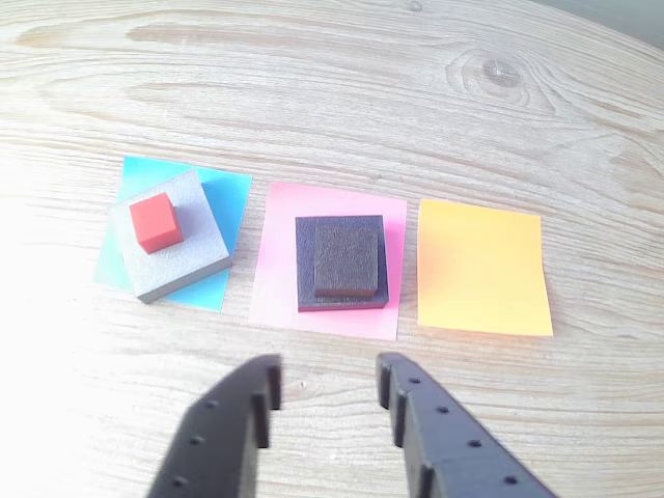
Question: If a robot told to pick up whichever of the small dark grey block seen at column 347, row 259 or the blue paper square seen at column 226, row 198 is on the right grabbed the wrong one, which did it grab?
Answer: The blue paper square.

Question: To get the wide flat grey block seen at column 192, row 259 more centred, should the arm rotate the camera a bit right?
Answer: No.

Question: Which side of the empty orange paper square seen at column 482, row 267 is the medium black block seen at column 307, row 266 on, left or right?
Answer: Left.

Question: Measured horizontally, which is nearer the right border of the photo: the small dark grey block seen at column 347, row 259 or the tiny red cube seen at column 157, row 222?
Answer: The small dark grey block.

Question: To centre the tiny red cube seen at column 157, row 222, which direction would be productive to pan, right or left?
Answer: Left.

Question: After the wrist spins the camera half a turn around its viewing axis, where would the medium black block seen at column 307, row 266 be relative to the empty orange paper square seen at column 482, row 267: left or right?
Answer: Right.

